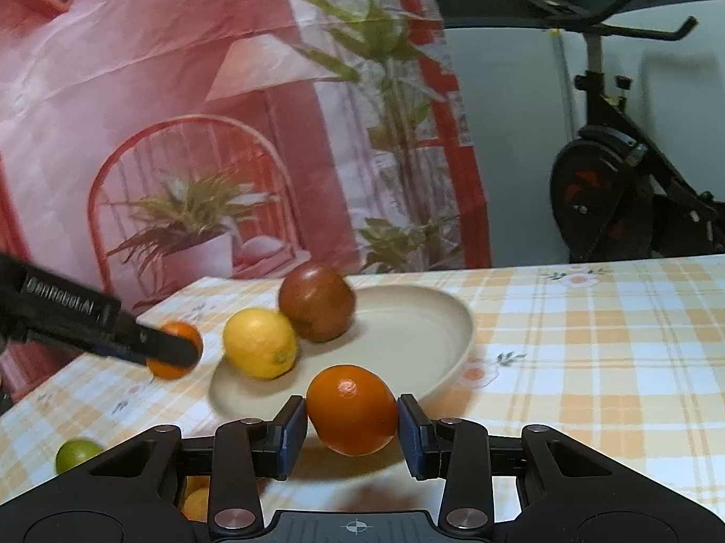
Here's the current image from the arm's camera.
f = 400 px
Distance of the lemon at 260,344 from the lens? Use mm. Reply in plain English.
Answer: The depth of the lemon at 260,344 is 276 mm.
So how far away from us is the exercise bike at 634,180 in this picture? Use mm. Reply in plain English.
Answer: The distance between the lens and the exercise bike at 634,180 is 861 mm.
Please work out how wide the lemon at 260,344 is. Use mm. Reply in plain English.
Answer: Measured across, the lemon at 260,344 comes to 58 mm.
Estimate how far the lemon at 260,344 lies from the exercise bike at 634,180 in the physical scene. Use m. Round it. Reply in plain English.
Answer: The real-world distance between the exercise bike at 634,180 and the lemon at 260,344 is approximately 1.12 m.
